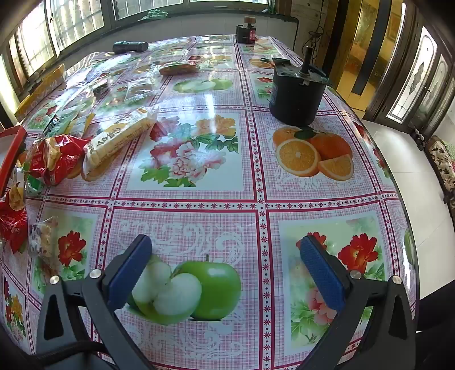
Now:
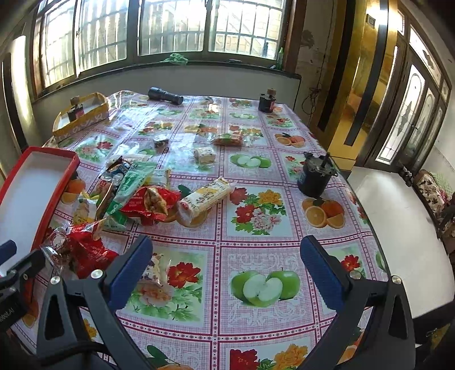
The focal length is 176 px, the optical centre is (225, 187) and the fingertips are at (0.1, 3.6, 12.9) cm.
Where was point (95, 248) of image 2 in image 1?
[10, 219]
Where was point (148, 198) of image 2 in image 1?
[46, 152]
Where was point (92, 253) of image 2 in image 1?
[6, 224]
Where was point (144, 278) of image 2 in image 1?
[34, 250]
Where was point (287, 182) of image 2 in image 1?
[251, 104]
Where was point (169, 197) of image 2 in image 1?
[73, 145]
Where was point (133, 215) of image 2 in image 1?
[37, 175]
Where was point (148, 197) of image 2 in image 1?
[46, 150]
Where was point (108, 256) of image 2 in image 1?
[19, 226]
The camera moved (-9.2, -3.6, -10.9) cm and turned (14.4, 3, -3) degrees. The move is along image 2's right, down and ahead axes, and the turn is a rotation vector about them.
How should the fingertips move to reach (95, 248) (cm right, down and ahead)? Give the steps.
In image 1: (10, 219)
Lens distortion: too large to triangulate
Depth ≈ 15.6 cm
Right of the camera ≈ -15.5 cm
Down from the camera ≈ 7.3 cm
Offset = (right, down, depth) − fingertips = (-15.5, 7.3, 15.6) − (0.1, 3.6, 12.9) = (-15.6, 3.7, 2.7) cm
Would the fingertips close on that exact spot? no
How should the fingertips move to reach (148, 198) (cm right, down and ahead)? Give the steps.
In image 1: (46, 152)
Lens distortion: too large to triangulate
Depth ≈ 21.1 cm
Right of the camera ≈ -10.0 cm
Down from the camera ≈ 1.4 cm
Offset = (right, down, depth) − fingertips = (-10.0, 1.4, 21.1) − (0.1, 3.6, 12.9) = (-10.1, -2.2, 8.2) cm
Would the fingertips close on that exact spot? no
